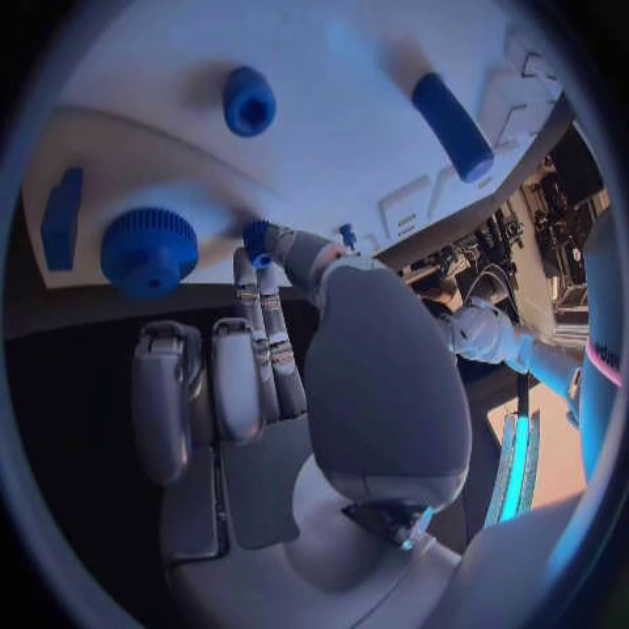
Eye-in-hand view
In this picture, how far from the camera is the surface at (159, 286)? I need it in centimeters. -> 8.3
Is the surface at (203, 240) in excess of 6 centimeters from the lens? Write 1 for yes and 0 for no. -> 1
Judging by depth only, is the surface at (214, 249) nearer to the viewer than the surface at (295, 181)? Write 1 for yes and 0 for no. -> 0
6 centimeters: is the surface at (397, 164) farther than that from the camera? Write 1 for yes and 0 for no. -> 1
